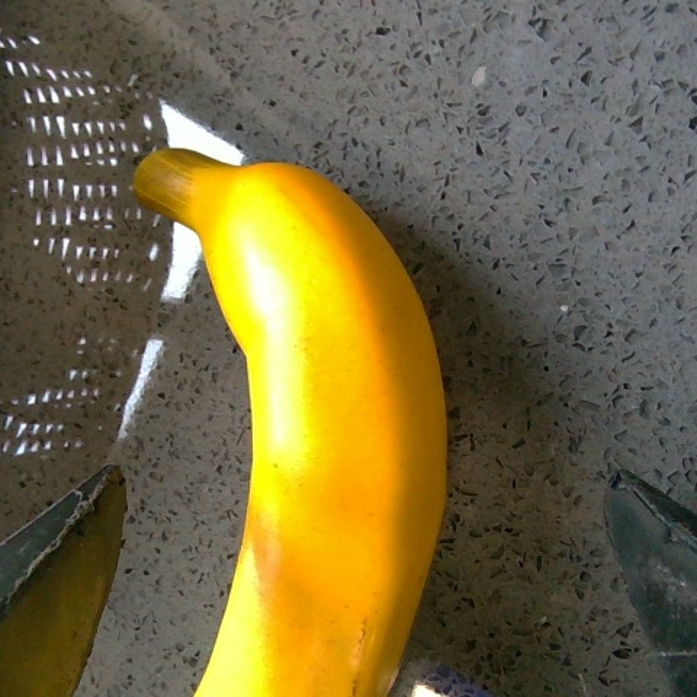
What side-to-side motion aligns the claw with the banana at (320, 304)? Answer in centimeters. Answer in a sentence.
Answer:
I need to move sideways to line up with the banana at (320, 304), and the move is 0.8 cm to the left.
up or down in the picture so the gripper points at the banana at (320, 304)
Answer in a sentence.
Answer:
Going by the hand-eye camera, the hand must shift toward the banana at (320, 304) up.
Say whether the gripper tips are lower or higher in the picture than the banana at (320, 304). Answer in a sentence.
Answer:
In the picture, the gripper tips appear lower than the banana at (320, 304).
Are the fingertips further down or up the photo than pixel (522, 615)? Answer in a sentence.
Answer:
In the photo, the fingertips appear further up.
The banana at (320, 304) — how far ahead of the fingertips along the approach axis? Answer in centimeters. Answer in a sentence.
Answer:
Projected onto the approach axis, the distance from the fingertips to the banana at (320, 304) comes to 1.5 cm.
